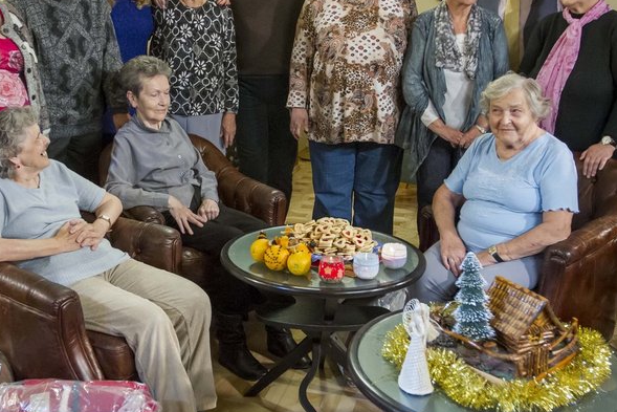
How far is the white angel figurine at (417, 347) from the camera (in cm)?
160.8
